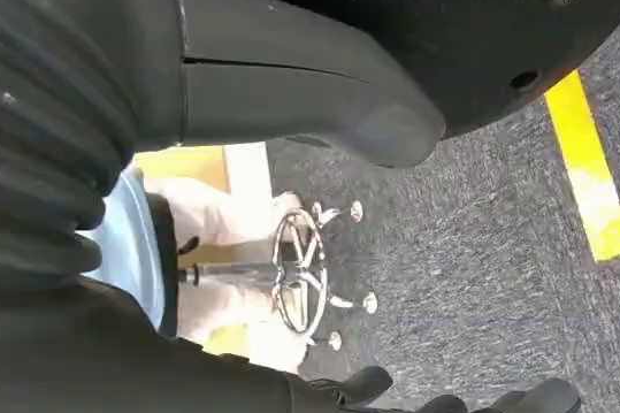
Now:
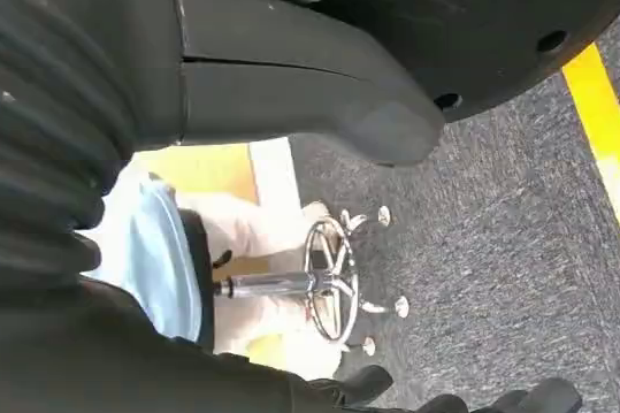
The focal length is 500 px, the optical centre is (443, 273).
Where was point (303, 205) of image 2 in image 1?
[274, 195]
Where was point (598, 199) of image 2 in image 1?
[568, 208]
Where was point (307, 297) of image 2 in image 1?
[275, 288]
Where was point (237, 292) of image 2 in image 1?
[202, 281]
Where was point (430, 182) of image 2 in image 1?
[405, 180]
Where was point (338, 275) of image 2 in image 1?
[307, 268]
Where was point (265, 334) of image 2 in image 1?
[228, 324]
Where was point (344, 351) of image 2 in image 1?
[310, 344]
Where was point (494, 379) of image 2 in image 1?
[458, 378]
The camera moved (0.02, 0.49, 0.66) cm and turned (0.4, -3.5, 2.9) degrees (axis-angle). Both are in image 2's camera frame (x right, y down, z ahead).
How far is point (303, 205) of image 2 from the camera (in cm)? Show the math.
Same point in image 1: (274, 195)
Lens distortion: small
Without the rotation = (274, 195) rotated by (-0.4, 3.5, -2.9) degrees = (304, 208)
Disparity in y = 208 − 205 = 3 px, too small to triangulate
Depth ≈ 109.2 cm
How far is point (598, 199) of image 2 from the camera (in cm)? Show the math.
Same point in image 1: (568, 208)
Lens distortion: small
Without the rotation = (568, 208) rotated by (-0.4, 3.5, -2.9) degrees = (597, 203)
Disparity in y = 203 − 199 = 4 px, too small to triangulate
Depth ≈ 54.4 cm
